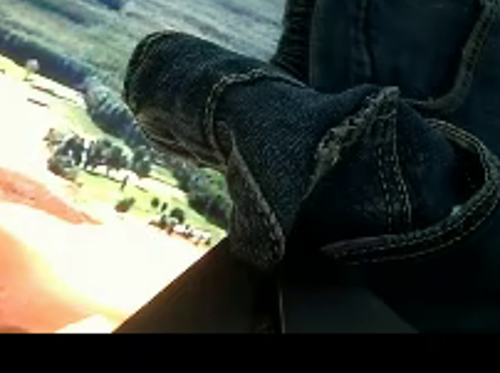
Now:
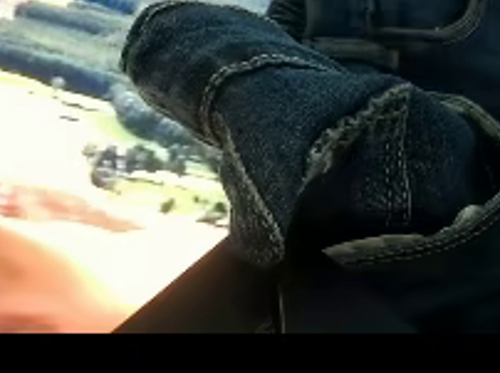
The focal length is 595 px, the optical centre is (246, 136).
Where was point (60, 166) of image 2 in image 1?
[22, 149]
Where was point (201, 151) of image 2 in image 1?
[167, 157]
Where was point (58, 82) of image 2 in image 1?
[31, 65]
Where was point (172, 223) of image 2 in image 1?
[128, 222]
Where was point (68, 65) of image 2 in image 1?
[44, 49]
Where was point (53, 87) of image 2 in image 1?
[25, 69]
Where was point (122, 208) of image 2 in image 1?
[80, 201]
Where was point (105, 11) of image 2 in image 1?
[91, 2]
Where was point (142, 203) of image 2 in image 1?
[100, 199]
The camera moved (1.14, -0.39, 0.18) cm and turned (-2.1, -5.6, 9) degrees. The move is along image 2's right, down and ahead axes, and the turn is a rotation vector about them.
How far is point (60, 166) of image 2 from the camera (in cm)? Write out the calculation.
Same point in image 1: (22, 149)
Lens distortion: small
Without the rotation = (22, 149) rotated by (2.1, 5.6, -9) degrees = (89, 157)
Parallax in x = 89 - 60 = 29 px
Pixels from centre = 89 - 246 = -157 px
Depth = (focal length × move right - pixels from centre × move ahead) / parallax = (595 × 1.14 - (-157) × 0.18) / 29 = (678.3 - (-28.26)) / 29 = 706.56 / 29 = 24.4 cm
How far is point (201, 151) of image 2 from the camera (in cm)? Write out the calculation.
Same point in image 1: (167, 157)
Lens distortion: small
Without the rotation = (167, 157) rotated by (2.1, 5.6, -9) degrees = (228, 143)
Parallax in x = 228 - 201 = 27 px
Pixels from centre = 228 - 246 = -18 px
Depth = (focal length × move right - pixels from centre × move ahead) / parallax = (595 × 1.14 - (-18) × 0.18) / 27 = (678.3 - (-3.24)) / 27 = 681.54 / 27 = 25.2 cm
